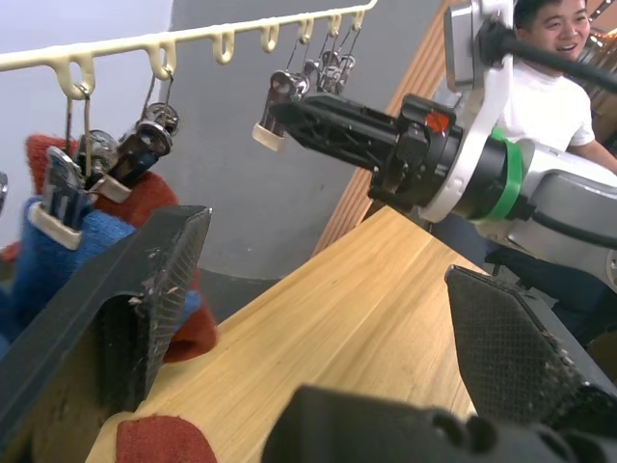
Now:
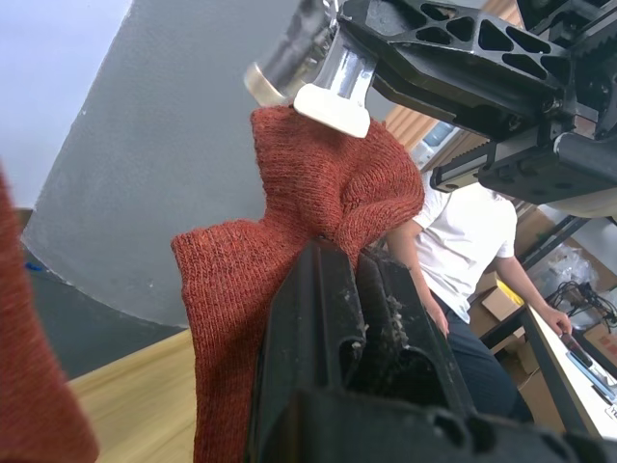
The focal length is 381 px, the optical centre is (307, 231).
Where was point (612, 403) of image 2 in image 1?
out of view
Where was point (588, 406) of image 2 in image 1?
out of view
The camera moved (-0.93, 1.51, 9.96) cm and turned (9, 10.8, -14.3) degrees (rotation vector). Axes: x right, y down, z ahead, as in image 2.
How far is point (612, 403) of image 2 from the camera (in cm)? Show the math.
Match in image 1: out of view, so can't triangulate
Estimated depth ~ 96.5 cm
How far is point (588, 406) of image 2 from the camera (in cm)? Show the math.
Match in image 1: out of view, so can't triangulate
Estimated depth ~ 84.8 cm
